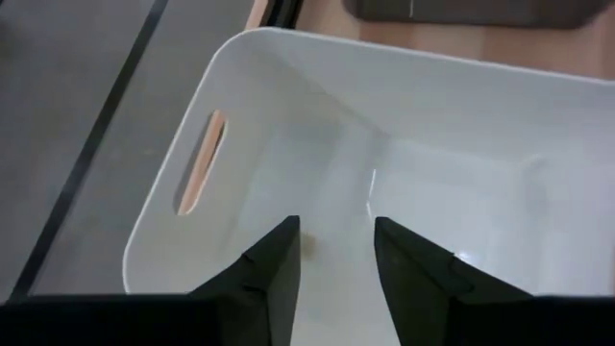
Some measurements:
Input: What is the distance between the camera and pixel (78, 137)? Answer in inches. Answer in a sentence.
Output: Pixel (78, 137) has a depth from the camera of 52.7 in.
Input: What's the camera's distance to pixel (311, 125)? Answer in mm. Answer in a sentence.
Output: In this image, the depth of pixel (311, 125) is roughly 204 mm.
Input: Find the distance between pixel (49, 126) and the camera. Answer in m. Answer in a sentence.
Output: Looking through the camera, pixel (49, 126) is about 1.388 m away.
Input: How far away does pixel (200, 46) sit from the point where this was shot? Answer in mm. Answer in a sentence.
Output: The estimated depth of pixel (200, 46) from the camera is 1367 mm.
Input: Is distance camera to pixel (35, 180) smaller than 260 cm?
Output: yes
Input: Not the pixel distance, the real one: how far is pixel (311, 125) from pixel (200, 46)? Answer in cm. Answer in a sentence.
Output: From pixel (311, 125) to pixel (200, 46) it is 137.1 cm.
